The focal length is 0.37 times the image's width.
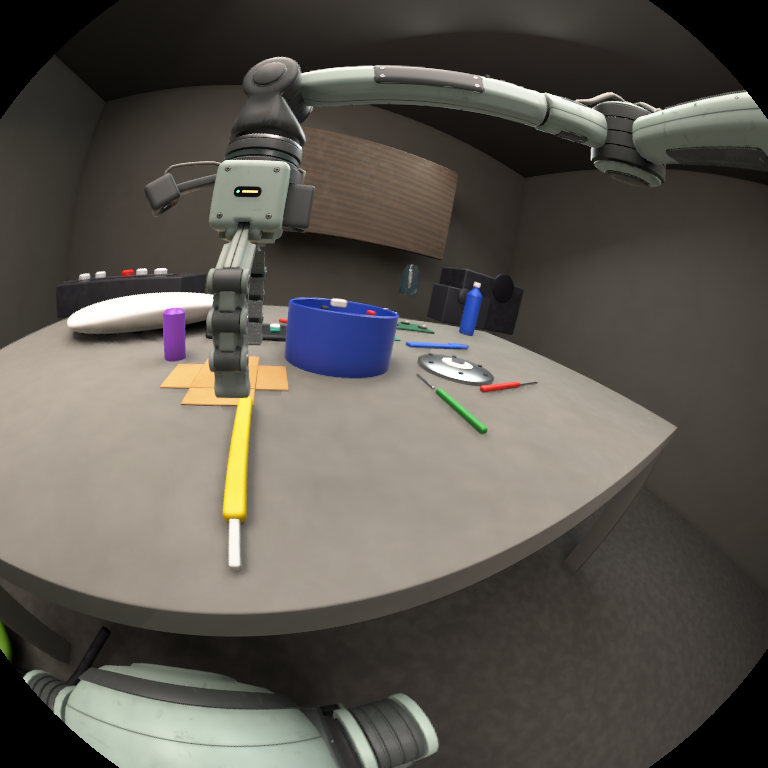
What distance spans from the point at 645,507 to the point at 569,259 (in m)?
2.345

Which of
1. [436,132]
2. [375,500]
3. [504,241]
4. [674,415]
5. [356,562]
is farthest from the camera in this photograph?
[504,241]

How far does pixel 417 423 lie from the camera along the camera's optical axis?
374mm

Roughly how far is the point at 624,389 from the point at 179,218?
4000mm

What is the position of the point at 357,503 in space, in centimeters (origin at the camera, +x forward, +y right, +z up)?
(22.0, -2.2, -10.0)

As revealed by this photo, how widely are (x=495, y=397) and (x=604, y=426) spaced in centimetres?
28.1

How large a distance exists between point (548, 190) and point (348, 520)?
142.76 inches

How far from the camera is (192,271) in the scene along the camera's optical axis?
1851 mm

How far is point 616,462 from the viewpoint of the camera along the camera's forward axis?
34.2 cm

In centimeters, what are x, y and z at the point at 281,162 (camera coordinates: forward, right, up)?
(13.8, -6.8, 14.8)

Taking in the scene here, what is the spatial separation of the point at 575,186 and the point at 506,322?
201.3cm

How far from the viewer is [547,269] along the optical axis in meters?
2.483

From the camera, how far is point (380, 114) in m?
1.782

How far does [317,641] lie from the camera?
1.837 feet

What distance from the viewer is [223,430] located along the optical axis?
271 millimetres

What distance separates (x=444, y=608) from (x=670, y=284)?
263.5 centimetres

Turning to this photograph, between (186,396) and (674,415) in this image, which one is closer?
(186,396)

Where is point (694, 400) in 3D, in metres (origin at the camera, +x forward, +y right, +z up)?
(1.154, 2.299, -0.122)

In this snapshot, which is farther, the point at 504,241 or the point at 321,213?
the point at 504,241

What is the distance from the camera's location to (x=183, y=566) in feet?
0.396

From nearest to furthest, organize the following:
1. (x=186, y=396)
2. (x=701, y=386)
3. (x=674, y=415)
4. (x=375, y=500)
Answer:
1. (x=375, y=500)
2. (x=186, y=396)
3. (x=701, y=386)
4. (x=674, y=415)

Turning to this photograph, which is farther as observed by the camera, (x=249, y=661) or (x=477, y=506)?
(x=249, y=661)

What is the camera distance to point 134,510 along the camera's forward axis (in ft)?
0.460
